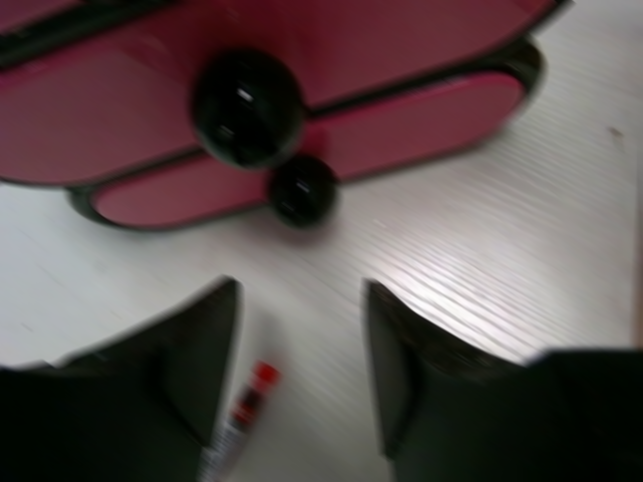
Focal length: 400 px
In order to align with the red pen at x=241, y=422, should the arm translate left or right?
left
